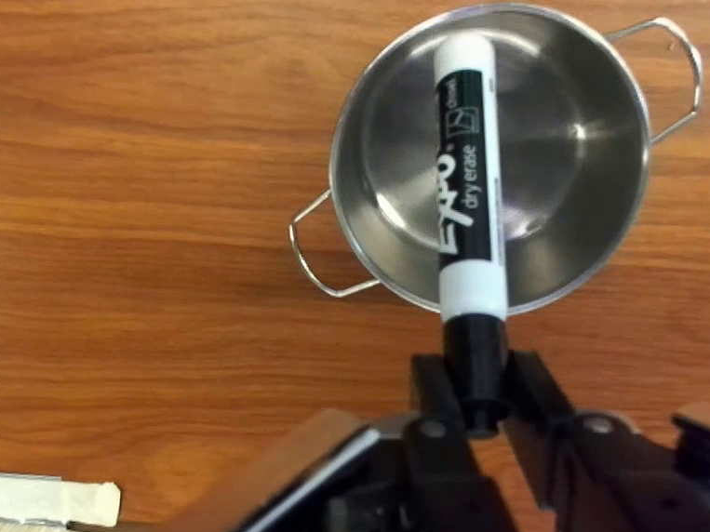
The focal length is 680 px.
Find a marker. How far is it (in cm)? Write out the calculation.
Location: (471, 237)
Opposite edges: (438, 234), (502, 231)
Size in pixels = sqrt((502 - 438)^2 + (234 - 231)^2) = 64 px
Actual size ≈ 1.7 cm
Depth = focal length * actual size / size in pixels = 680 * 1.7 / 64 = 18.1 cm
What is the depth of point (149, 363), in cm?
31.6
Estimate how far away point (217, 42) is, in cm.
26.2
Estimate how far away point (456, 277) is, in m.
0.174
